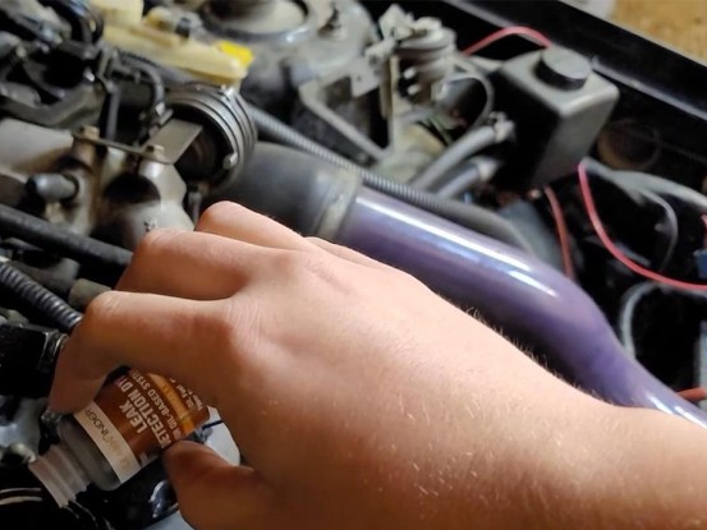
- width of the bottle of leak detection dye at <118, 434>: 2.9cm
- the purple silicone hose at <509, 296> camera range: 71.6cm
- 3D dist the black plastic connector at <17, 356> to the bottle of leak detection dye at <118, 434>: 7.7cm
